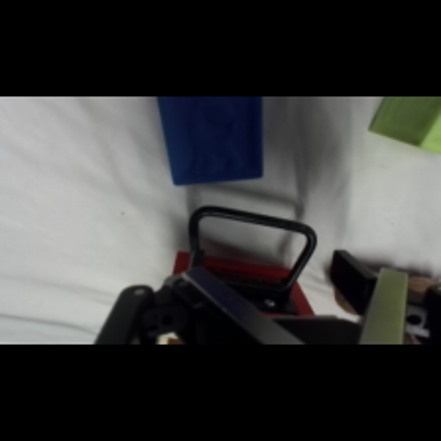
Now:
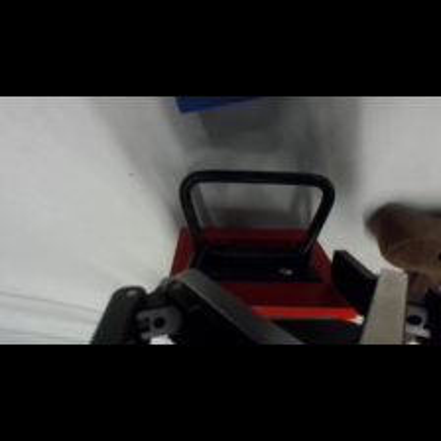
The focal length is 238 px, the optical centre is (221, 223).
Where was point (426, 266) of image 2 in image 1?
hidden
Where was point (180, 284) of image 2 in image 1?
on the gripper
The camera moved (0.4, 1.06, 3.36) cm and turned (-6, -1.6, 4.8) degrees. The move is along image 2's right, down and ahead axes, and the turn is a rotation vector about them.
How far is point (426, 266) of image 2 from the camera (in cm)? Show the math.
Same point in image 1: hidden, so can't triangulate
Estimated depth ~ 17.6 cm
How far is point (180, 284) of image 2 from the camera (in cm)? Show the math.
Same point in image 1: it moves with the camera, so can't triangulate
Estimated depth ~ 10.6 cm
